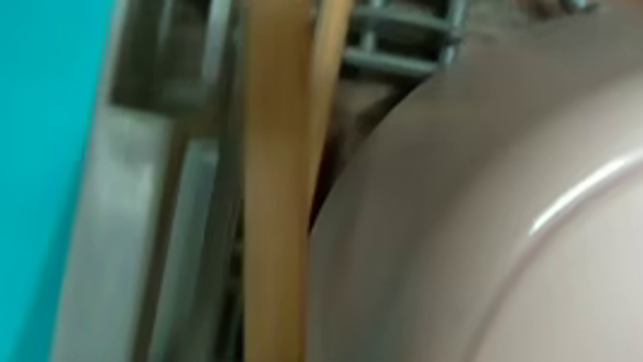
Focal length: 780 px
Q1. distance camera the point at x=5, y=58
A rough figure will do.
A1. about 176 millimeters

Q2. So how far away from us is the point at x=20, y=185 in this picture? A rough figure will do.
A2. about 179 millimeters

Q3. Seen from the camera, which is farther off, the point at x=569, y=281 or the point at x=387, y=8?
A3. the point at x=387, y=8

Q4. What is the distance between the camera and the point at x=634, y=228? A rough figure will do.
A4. about 88 millimeters

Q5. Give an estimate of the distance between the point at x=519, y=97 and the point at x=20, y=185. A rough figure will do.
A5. about 123 millimeters

